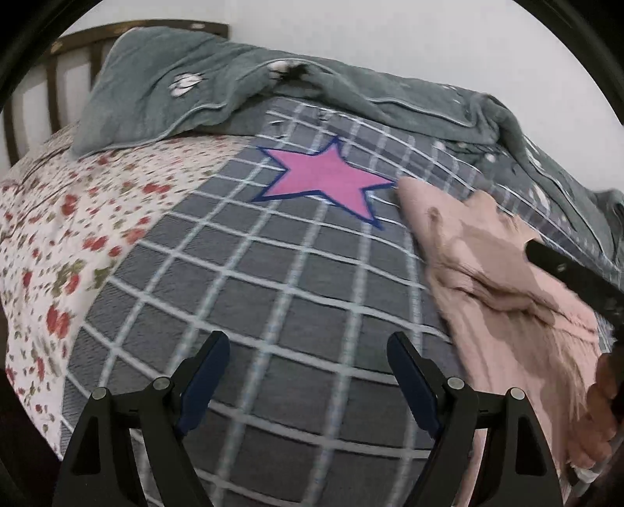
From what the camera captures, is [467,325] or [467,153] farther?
[467,153]

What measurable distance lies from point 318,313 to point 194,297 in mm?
75

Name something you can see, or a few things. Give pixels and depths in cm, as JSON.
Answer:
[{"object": "pink sweater", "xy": [507, 312], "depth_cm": 15.4}, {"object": "checked blanket", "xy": [242, 281], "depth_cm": 14.6}, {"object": "green quilt", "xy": [233, 90], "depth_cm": 28.8}, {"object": "pink star", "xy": [327, 179], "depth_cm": 25.4}]

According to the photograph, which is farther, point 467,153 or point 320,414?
point 467,153

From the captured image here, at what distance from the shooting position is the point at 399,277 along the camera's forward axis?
16.8 centimetres

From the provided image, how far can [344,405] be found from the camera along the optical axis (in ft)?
0.341

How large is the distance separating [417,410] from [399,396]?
0.043 m

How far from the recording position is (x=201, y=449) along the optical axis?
80mm

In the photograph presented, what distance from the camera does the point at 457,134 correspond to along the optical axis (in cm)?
32.1

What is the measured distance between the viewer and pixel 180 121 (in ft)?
1.036

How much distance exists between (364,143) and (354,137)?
0.017 m

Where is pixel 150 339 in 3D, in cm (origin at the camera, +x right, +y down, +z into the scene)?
(-8.9, 3.8, 11.1)

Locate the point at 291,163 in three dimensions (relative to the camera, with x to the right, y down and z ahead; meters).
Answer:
(-0.020, -0.128, 0.266)

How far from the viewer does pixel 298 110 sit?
11.35 inches

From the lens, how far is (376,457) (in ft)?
0.286

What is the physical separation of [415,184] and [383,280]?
0.125m

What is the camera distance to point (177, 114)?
31.0cm

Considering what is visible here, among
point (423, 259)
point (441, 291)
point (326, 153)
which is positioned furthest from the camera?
point (326, 153)
